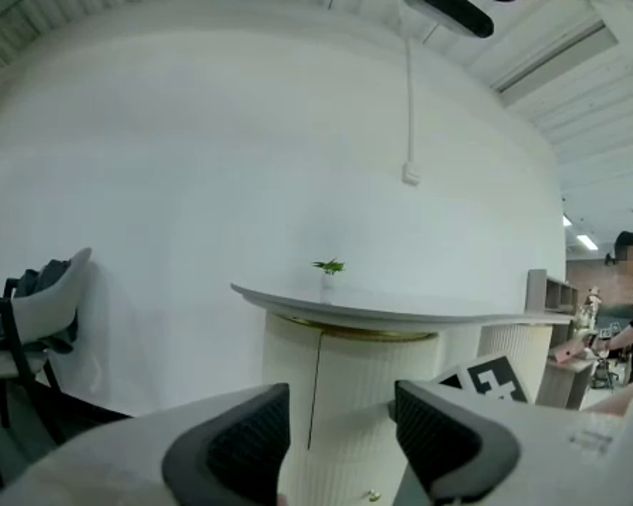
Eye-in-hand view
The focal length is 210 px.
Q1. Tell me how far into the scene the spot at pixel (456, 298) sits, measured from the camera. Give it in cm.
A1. ~93.9 centimeters

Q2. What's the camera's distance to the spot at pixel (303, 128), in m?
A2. ~0.875 meters

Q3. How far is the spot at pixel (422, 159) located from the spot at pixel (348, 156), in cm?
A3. ~40.7 centimeters

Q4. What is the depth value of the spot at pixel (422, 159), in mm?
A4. ~981 millimeters

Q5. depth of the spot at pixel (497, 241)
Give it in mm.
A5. ~1047 millimeters

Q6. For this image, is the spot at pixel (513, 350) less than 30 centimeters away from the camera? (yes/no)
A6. no

